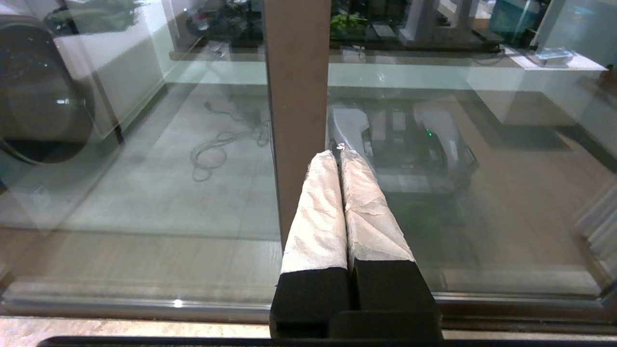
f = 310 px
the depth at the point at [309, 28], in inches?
7 in
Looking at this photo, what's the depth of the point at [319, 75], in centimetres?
20 cm
